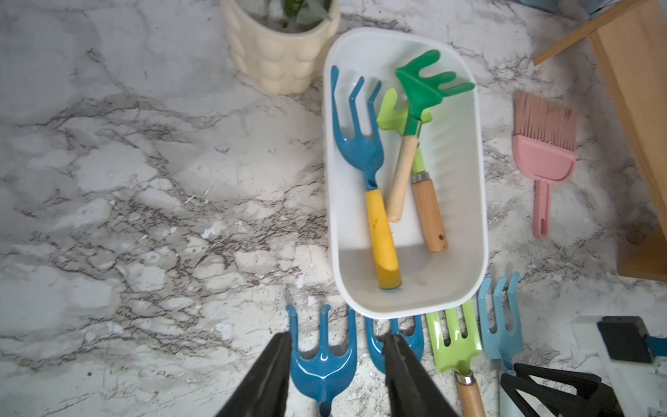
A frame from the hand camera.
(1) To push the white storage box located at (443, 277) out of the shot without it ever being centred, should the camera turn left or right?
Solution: Left.
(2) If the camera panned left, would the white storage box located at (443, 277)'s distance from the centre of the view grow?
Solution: Yes.
